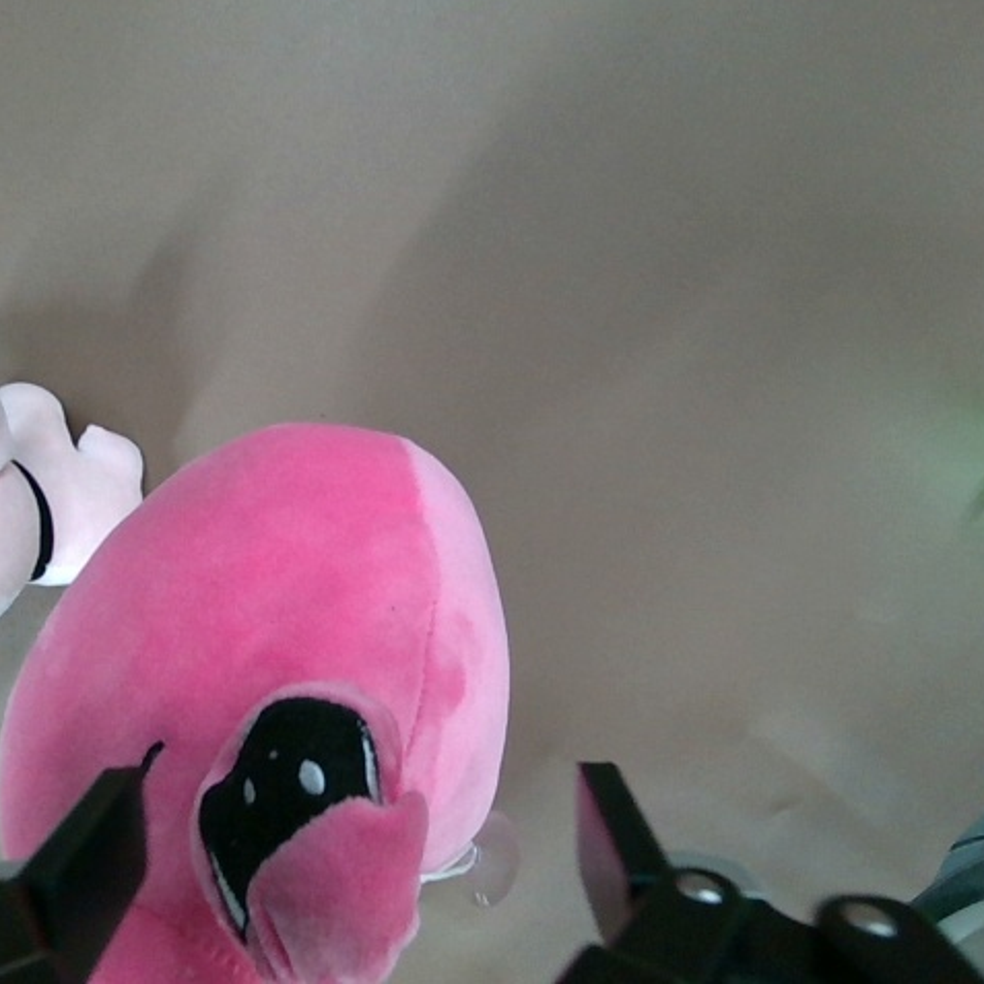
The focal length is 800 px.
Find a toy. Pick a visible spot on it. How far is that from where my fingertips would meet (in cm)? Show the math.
Where the fingertips would meet: at (360, 783), depth ≈ 16.4 cm
Toy: at (291, 624), depth ≈ 16.8 cm
Ahead = object depth − fingertip depth = 16.8 − 16.4 = 0.4 cm
Right of the fingertips ≈ -1.5 cm
Down from the fingertips ≈ -3.2 cm
Total distance = √(ahead² + right² + down²) = √(0.4² + (-1.5)² + (-3.2)²) = 3.6 cm
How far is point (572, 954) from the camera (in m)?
0.66
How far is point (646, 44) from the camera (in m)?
0.43
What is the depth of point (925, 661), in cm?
58.8
